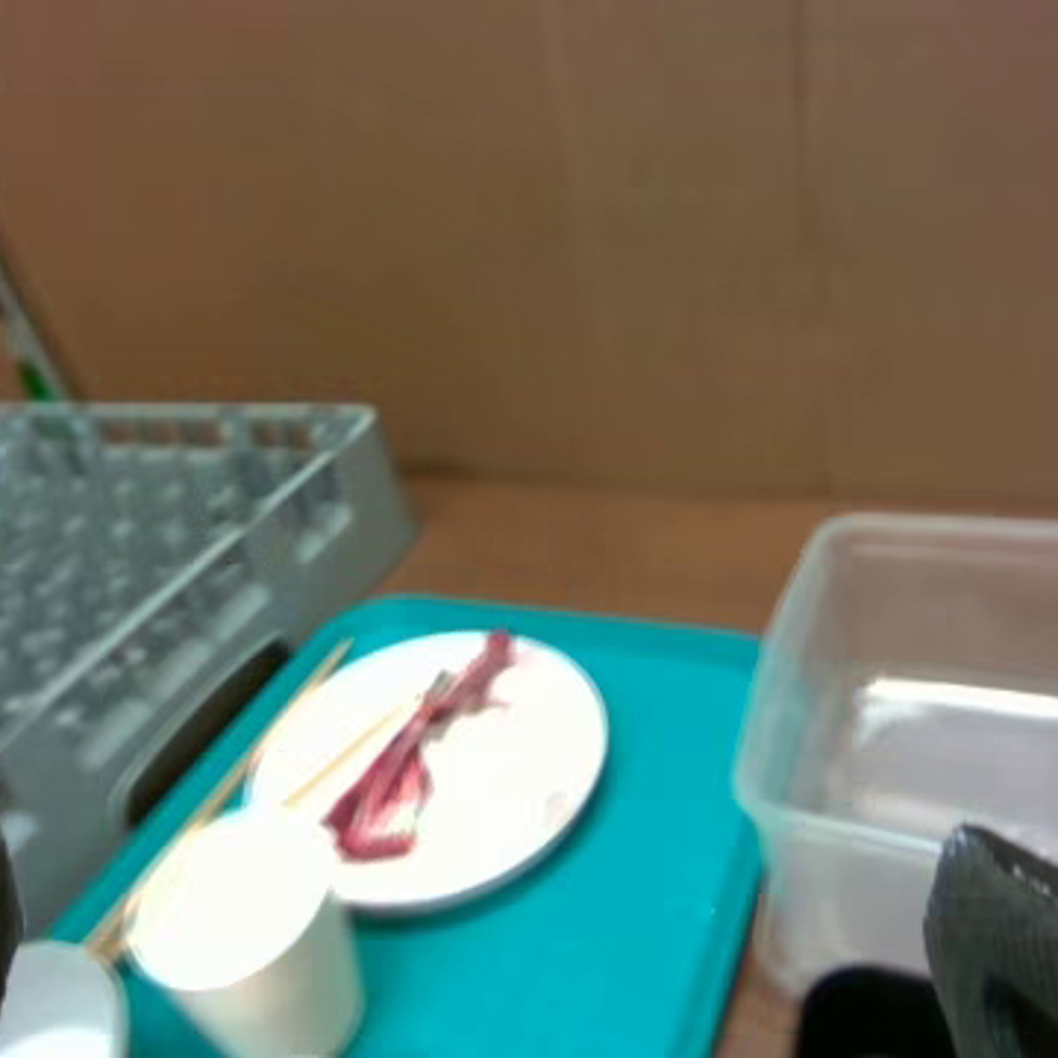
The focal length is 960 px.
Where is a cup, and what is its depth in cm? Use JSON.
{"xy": [236, 938], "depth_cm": 34.3}
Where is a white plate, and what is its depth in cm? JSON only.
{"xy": [518, 753], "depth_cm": 49.6}
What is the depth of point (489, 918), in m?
0.42
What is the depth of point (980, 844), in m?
0.09
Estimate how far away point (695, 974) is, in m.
0.38
